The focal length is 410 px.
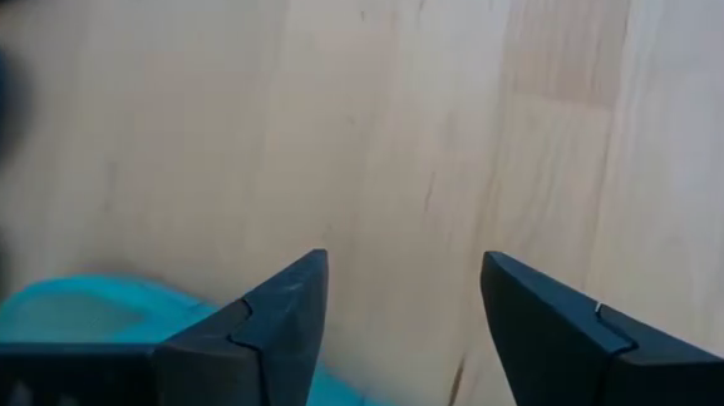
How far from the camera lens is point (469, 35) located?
0.579 feet

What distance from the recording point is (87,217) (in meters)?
0.19

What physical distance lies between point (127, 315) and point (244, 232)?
5.9 cm

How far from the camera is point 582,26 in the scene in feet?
0.56

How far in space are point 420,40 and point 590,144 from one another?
85 millimetres

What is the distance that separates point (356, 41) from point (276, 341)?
15.2 cm

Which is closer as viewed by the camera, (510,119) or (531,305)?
(531,305)

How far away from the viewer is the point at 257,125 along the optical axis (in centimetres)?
18.5

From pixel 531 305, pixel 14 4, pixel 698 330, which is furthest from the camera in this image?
pixel 14 4

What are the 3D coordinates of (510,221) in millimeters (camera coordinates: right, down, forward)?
(62, 8, 170)

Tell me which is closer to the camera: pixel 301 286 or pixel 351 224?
pixel 301 286

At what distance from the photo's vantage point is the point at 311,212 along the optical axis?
0.590 ft

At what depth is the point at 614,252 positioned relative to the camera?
164mm

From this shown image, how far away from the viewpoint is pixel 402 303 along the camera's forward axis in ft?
0.57

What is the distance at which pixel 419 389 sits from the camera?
0.557 feet

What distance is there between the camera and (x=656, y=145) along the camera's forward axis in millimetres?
165

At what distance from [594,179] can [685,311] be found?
63mm

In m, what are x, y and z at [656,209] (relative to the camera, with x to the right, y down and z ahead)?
(0.121, 0.003, 0.163)

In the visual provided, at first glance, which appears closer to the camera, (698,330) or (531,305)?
(531,305)

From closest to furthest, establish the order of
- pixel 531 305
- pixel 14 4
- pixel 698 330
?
1. pixel 531 305
2. pixel 698 330
3. pixel 14 4

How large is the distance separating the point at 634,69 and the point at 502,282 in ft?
0.45

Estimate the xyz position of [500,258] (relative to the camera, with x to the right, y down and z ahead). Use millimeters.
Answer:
(34, 14, 98)

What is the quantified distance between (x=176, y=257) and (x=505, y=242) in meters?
0.15
